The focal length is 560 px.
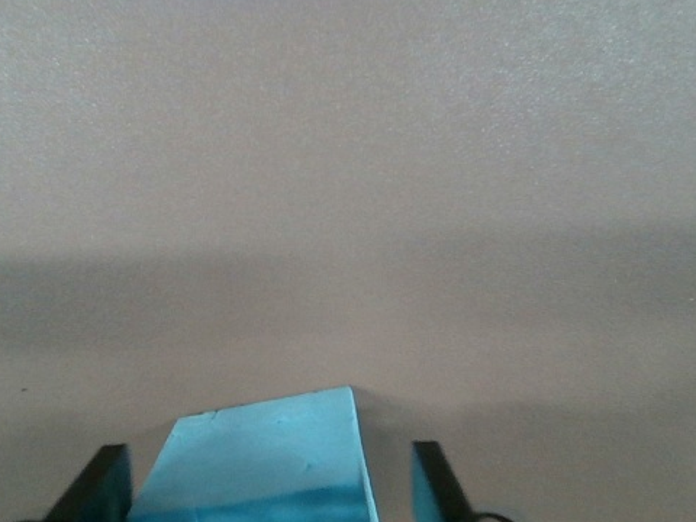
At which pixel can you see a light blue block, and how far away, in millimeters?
(263, 506), 128 millimeters

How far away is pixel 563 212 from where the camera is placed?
0.181 metres

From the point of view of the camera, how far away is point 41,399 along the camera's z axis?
0.180 meters

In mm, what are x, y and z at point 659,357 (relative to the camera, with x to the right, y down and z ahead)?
(97, 30, 182)

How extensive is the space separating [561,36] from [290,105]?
8.5 centimetres

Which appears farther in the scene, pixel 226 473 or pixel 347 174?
pixel 347 174

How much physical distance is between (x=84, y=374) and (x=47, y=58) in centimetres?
10.2

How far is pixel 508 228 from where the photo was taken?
181 millimetres

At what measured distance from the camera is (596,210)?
7.13 inches

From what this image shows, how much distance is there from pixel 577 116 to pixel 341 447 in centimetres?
12.2

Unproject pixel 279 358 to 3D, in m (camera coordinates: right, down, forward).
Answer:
(-0.022, 0.031, 0.180)

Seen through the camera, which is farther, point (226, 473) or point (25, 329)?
point (25, 329)

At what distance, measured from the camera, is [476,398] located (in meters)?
0.183

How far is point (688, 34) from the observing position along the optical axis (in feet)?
0.574

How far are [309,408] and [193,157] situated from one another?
0.085 metres

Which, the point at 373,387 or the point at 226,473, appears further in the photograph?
the point at 373,387

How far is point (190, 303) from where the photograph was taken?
0.177 metres

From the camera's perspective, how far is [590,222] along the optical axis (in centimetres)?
18.1
